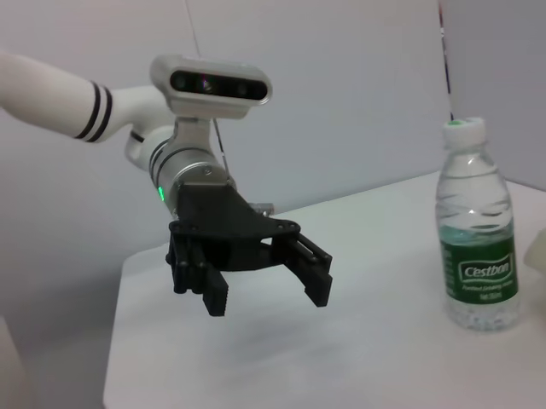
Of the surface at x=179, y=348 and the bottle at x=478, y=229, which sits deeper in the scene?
The surface at x=179, y=348.
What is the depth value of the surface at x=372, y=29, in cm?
84.5 centimetres.
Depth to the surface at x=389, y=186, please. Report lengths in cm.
90.6 centimetres.
